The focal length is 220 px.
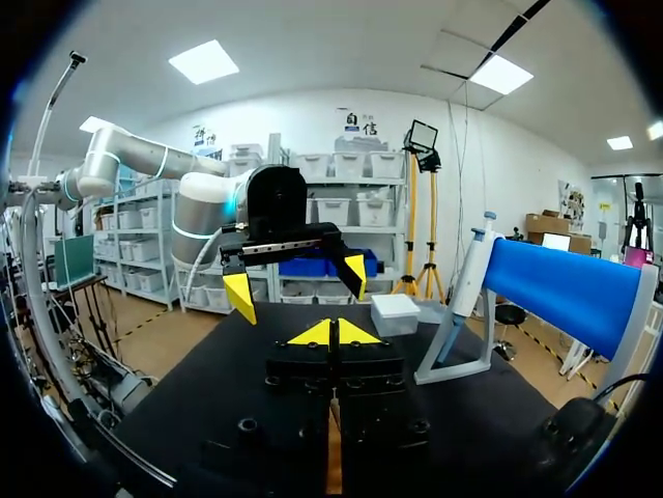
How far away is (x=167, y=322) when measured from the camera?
1684 millimetres

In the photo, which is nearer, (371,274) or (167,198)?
(371,274)

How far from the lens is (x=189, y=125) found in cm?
222.8

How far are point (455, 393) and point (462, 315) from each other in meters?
0.17

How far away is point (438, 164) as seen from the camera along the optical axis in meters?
1.74

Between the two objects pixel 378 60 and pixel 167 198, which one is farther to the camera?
pixel 167 198

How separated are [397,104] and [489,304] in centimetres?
263.0

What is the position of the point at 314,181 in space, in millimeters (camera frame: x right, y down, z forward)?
(-184, -524, 1799)

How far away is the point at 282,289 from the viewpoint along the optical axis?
6.654 feet

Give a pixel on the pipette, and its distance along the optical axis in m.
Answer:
(471,272), 0.242 m

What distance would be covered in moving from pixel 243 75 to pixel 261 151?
3.250ft

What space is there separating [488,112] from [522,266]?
333.2 centimetres

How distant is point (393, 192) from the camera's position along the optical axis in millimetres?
2179

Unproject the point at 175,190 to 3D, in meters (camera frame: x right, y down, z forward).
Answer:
(-1.712, -0.560, 1.826)

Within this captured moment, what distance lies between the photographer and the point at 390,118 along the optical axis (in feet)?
7.24

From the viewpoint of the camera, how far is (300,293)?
2193mm

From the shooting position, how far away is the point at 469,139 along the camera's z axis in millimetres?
2208

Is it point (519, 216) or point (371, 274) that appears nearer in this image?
point (371, 274)
